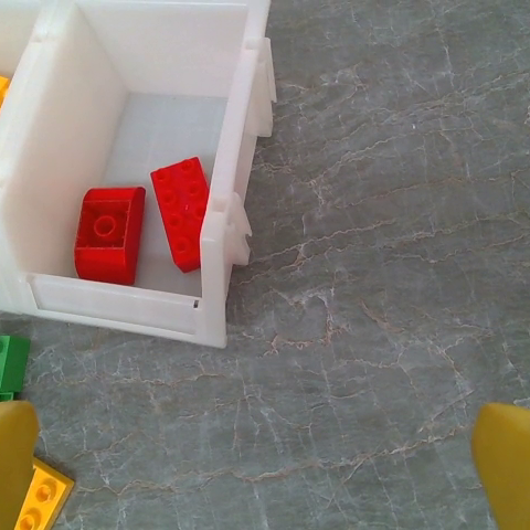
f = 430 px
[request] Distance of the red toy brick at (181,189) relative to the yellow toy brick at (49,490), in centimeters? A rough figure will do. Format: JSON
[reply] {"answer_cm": 18}
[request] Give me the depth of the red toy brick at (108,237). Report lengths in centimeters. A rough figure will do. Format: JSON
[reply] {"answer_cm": 25}
